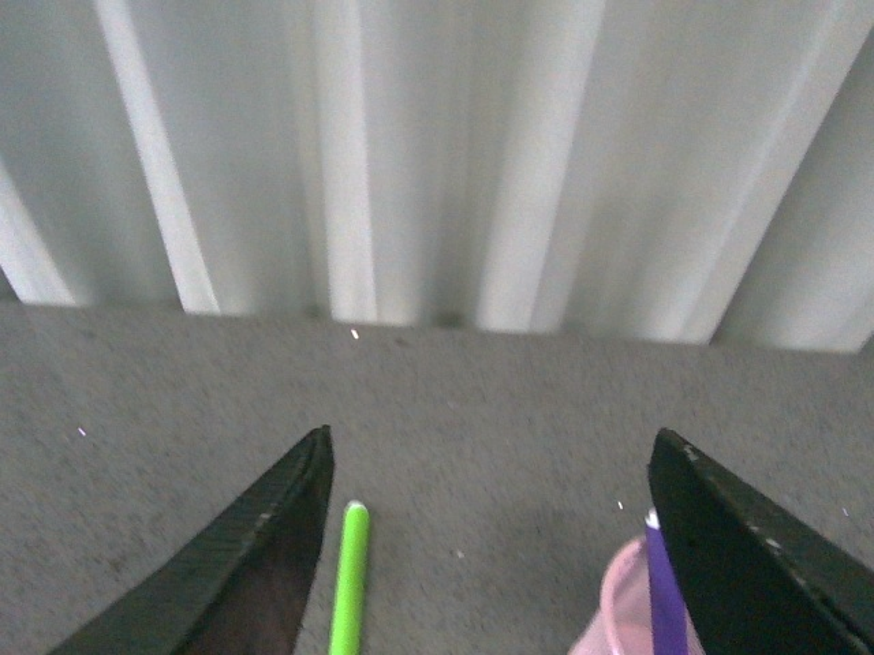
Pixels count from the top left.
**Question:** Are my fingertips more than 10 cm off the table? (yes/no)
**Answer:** Yes

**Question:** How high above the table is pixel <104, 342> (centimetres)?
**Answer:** Approx. 0.0 cm

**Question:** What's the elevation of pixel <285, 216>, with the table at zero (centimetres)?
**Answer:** Approx. 8.6 cm

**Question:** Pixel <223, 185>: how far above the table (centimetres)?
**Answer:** Approx. 13.2 cm

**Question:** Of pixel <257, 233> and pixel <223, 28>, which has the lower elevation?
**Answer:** Pixel <257, 233>

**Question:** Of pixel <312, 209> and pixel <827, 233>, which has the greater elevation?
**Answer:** Pixel <827, 233>

